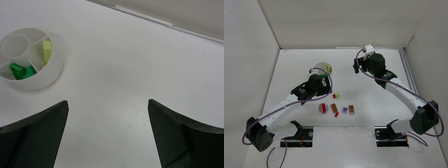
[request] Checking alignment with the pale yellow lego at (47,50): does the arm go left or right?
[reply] Left.
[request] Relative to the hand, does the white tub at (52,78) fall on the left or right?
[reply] Left.
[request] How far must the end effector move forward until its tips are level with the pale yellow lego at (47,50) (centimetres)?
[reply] ~19.9 cm.
